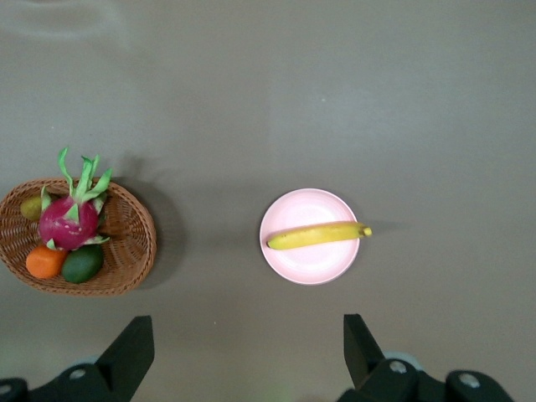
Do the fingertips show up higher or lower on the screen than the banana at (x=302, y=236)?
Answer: In the picture, the fingertips appear lower than the banana at (x=302, y=236).
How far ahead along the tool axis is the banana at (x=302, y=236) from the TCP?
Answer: Close to 0.439 m.
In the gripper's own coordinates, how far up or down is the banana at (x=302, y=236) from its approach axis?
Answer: The gripper should go 0.055 m down.
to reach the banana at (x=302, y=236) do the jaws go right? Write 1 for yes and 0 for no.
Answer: 1
